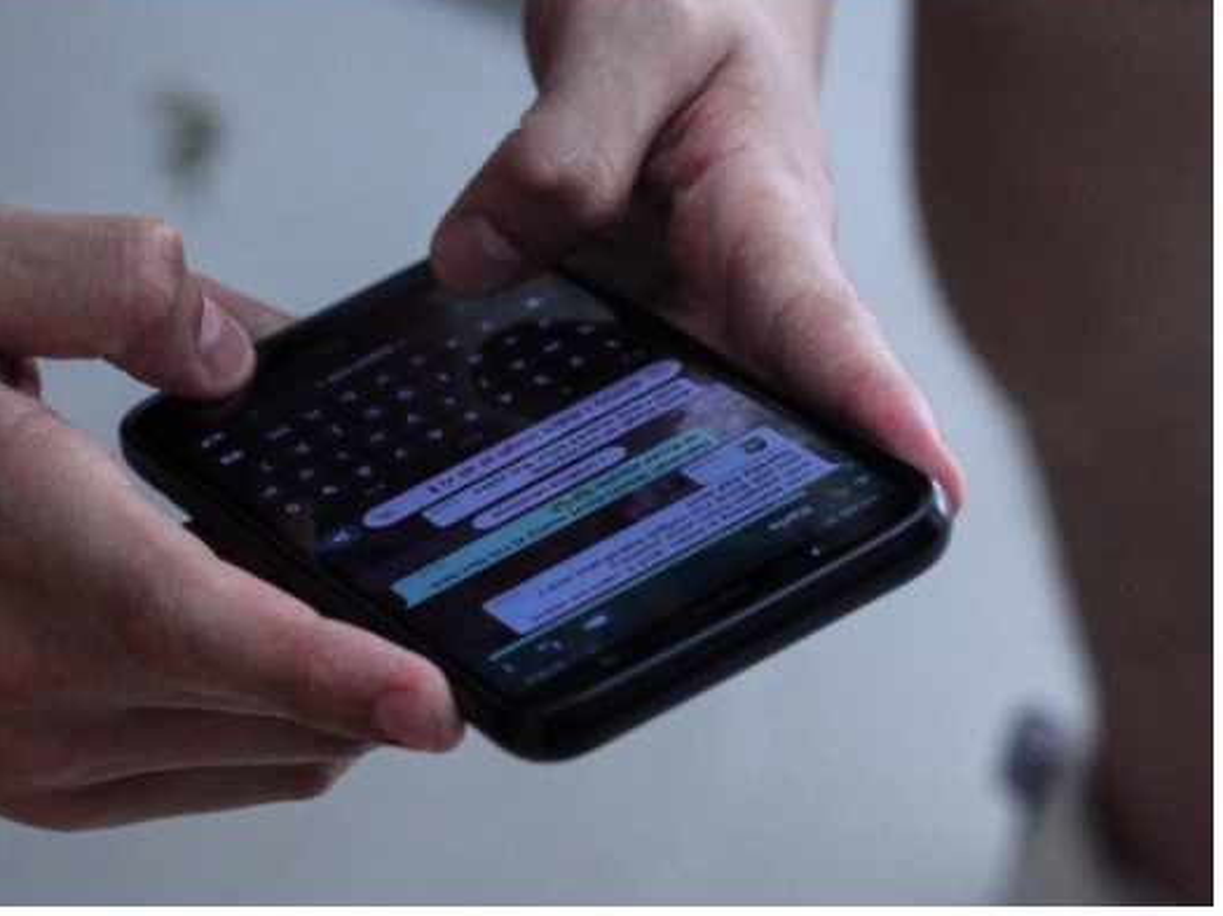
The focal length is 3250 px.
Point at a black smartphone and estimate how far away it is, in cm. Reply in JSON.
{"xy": [542, 495], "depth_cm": 54.1}
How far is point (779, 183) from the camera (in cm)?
59.3
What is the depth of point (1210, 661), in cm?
68.0
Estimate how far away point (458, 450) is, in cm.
55.7
